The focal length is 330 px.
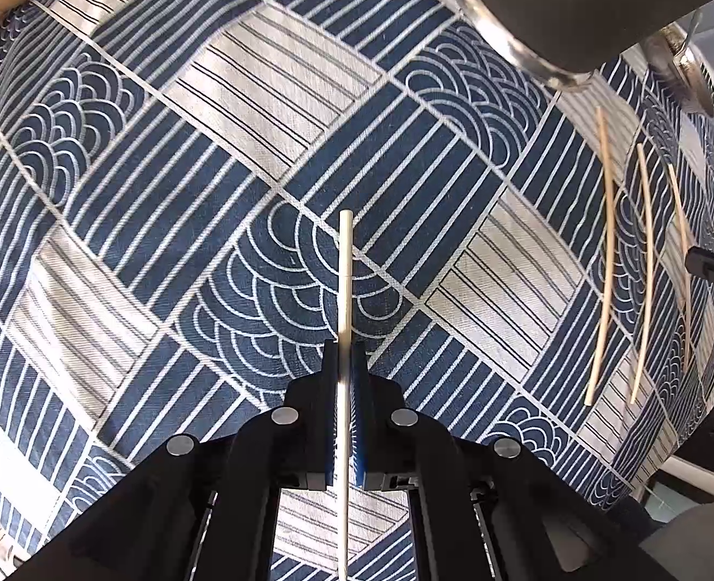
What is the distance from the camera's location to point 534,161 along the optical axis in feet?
0.478

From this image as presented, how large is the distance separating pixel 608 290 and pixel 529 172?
0.089 meters

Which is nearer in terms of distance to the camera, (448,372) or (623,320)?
(448,372)

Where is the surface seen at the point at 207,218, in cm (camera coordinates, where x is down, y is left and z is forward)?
(-2.8, 5.8, 11.9)

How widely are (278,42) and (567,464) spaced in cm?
29.3

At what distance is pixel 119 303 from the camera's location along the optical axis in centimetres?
11.3

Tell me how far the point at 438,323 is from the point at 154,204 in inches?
5.07

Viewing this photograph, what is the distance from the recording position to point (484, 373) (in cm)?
14.7

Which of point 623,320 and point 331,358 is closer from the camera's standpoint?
point 331,358

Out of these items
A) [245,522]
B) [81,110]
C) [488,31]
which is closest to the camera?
[245,522]

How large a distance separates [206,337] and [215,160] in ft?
0.233

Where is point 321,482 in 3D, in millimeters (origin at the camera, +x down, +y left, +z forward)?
(45, 8, 68)

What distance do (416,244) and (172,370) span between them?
0.114 meters

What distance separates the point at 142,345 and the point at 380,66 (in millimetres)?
161

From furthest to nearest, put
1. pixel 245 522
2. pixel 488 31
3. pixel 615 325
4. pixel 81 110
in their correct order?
pixel 615 325
pixel 488 31
pixel 81 110
pixel 245 522

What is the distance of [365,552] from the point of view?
0.472 feet

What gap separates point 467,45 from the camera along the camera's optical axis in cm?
13.5

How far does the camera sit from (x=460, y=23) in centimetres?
13.4

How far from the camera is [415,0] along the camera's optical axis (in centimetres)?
12.8

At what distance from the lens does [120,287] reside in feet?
0.371

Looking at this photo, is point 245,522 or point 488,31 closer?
point 245,522

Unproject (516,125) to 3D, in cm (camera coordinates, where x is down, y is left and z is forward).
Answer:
(-8.3, -8.4, 14.3)

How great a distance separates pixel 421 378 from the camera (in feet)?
0.461
